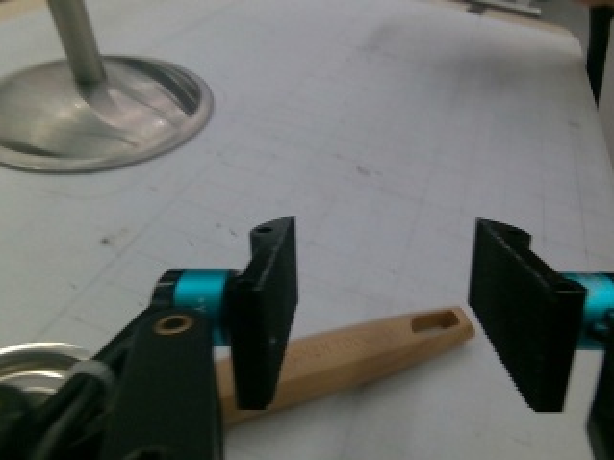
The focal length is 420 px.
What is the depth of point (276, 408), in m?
0.146
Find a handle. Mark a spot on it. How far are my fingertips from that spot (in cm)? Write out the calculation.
Where the fingertips would meet: at (380, 258), depth ≈ 11.4 cm
Handle: at (360, 347), depth ≈ 15.6 cm
Forward = object depth − fingertip depth = 15.6 − 11.4 = 4.2 cm
Right of the fingertips ≈ -0.4 cm
Down from the fingertips ≈ 3.6 cm
Distance = √(forward² + right² + down²) = √(4.2² + (-0.4)² + 3.6²) = 5.5 cm
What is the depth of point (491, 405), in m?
0.163
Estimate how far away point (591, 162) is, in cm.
30.2
